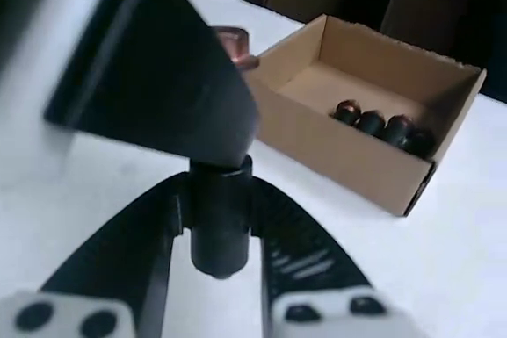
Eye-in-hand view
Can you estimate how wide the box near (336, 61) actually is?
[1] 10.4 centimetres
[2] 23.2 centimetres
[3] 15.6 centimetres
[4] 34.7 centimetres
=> 3
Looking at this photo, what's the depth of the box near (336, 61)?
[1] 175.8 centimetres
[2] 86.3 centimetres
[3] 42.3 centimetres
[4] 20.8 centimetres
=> 3
